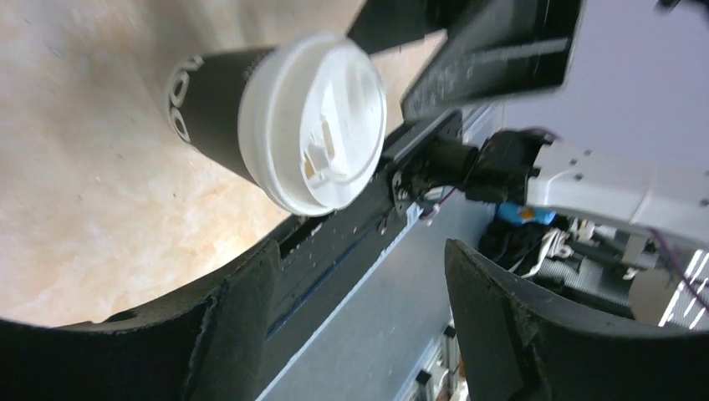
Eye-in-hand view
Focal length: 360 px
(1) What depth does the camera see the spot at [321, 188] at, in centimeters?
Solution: 17.6
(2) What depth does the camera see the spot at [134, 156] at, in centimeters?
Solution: 21.5
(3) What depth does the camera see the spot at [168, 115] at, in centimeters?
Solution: 22.1
